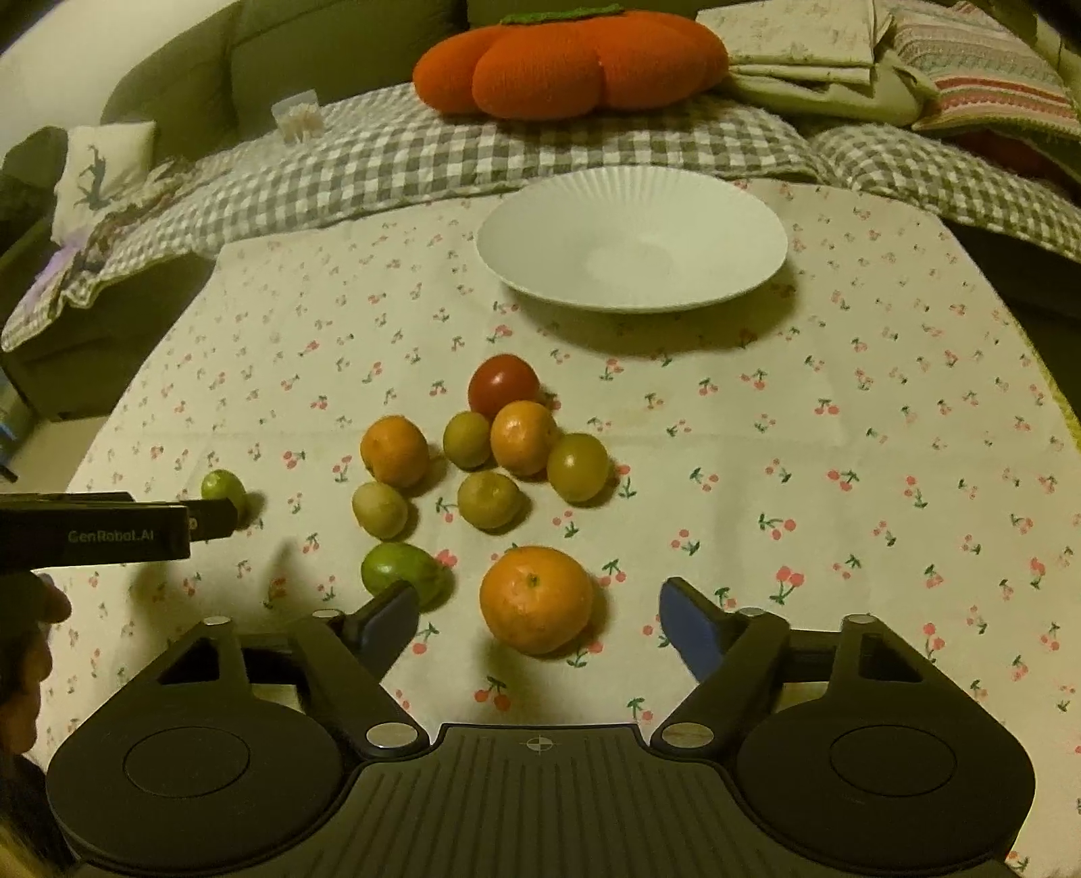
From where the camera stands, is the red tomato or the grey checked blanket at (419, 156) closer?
The red tomato
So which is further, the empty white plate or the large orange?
The empty white plate
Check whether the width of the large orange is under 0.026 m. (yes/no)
No
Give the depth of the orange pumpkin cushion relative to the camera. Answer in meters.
Approx. 0.357 m
